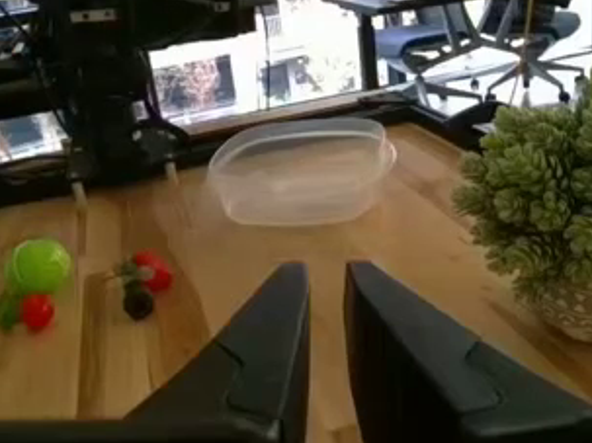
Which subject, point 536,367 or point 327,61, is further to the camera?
point 327,61

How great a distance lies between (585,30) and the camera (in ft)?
11.758

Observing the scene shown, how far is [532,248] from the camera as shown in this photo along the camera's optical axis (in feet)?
1.106

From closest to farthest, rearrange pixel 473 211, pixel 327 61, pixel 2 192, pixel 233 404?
pixel 233 404 → pixel 473 211 → pixel 2 192 → pixel 327 61

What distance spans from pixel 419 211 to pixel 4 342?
358 mm

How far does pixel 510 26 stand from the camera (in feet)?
9.258

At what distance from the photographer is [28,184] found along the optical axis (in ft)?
2.379

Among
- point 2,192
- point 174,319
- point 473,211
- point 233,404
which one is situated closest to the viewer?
point 233,404

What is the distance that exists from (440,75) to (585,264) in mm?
2959

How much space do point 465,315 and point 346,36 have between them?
323.1 cm

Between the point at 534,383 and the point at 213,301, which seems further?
the point at 213,301

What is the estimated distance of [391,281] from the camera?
9.7cm

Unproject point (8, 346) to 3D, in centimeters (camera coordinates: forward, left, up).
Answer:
(45.2, 20.6, -8.9)

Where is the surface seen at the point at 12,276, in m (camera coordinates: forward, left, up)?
(0.484, 0.219, -0.042)

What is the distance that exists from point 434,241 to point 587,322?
173 millimetres

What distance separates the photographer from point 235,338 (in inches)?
2.97

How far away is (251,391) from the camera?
0.211 feet

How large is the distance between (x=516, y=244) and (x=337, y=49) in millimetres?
3291

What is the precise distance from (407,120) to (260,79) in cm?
267.9

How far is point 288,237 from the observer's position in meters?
0.564

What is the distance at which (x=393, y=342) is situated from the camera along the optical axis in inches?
3.04

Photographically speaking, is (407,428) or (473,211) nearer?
(407,428)

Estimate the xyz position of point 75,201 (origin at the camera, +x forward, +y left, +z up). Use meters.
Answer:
(0.710, 0.250, 0.022)
